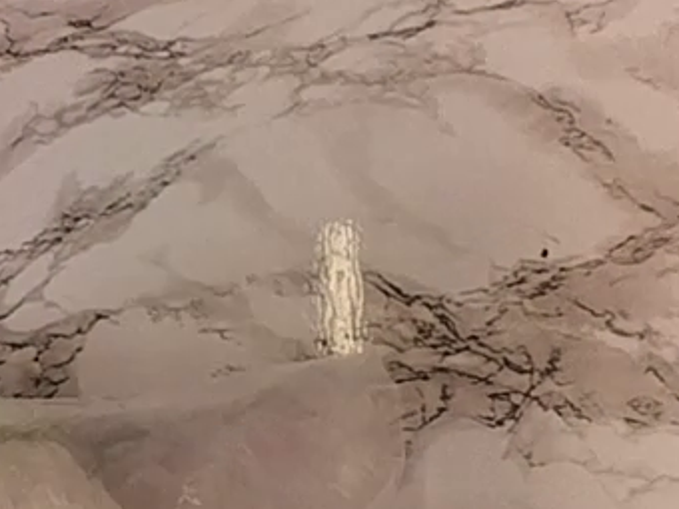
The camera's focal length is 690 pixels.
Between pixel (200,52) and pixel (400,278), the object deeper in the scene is pixel (200,52).
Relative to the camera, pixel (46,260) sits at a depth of 10.8 in.
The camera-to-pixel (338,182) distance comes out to 10.7 in.
